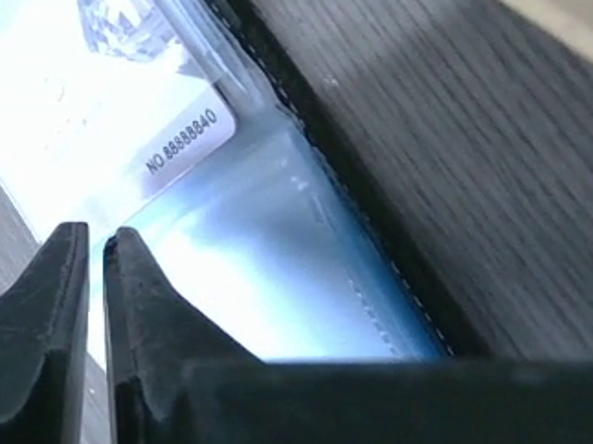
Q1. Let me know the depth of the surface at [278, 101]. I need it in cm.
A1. 13.0 cm

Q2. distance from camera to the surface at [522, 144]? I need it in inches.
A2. 4.5 in

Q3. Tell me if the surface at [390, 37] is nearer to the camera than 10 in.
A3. yes

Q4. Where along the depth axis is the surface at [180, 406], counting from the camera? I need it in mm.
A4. 41 mm

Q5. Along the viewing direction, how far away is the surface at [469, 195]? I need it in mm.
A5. 123 mm

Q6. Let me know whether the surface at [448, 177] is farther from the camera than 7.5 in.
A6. no

